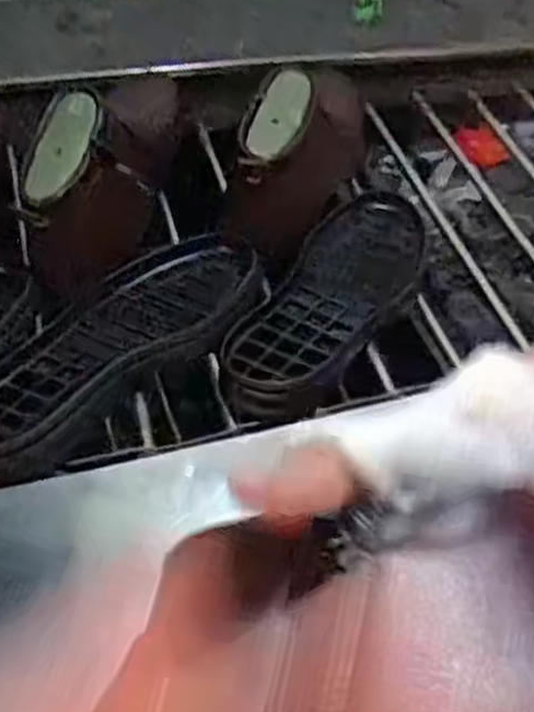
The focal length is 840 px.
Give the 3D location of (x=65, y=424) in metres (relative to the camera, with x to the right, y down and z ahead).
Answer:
(-0.145, 0.050, 0.613)

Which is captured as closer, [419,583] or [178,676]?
[178,676]

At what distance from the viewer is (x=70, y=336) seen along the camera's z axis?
67.2 centimetres

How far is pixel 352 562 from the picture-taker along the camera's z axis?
0.233 m

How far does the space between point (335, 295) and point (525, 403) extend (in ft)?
1.292

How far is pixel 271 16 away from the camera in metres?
1.021

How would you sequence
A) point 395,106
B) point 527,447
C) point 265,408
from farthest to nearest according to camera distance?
point 395,106 → point 265,408 → point 527,447

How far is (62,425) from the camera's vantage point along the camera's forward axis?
2.012 ft

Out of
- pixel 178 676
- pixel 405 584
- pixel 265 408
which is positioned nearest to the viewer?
pixel 178 676

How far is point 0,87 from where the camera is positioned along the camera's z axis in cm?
83.5

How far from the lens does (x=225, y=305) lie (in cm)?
70.6

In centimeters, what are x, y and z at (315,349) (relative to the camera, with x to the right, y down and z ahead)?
(3.9, -0.4, 66.4)

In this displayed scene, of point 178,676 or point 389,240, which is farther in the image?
point 389,240

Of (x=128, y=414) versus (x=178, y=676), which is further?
(x=128, y=414)

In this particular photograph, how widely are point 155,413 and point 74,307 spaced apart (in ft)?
0.369

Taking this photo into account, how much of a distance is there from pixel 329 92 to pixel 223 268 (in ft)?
1.036

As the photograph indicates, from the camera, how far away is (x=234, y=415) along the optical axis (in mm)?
627

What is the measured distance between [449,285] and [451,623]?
0.699 meters

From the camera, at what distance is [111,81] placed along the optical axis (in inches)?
34.88

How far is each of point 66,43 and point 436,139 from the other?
1.475 ft

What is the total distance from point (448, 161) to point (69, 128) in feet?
1.521

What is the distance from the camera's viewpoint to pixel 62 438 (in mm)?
614

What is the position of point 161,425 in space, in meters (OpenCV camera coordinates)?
(-0.080, 0.054, 0.646)
